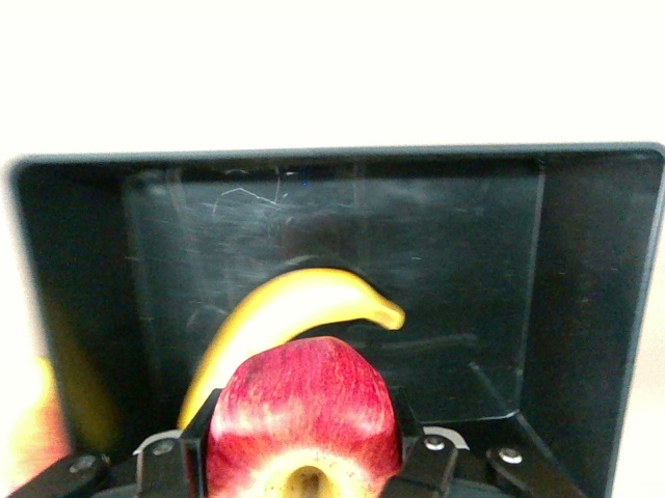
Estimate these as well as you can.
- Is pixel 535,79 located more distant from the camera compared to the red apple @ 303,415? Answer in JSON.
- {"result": true}
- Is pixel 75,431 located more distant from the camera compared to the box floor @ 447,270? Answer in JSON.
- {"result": false}
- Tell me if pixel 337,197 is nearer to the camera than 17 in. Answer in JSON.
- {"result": true}
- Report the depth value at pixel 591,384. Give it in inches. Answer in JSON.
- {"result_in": 10.3}
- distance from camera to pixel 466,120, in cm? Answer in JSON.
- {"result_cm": 28.5}
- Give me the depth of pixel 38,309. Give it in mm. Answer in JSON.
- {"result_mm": 198}
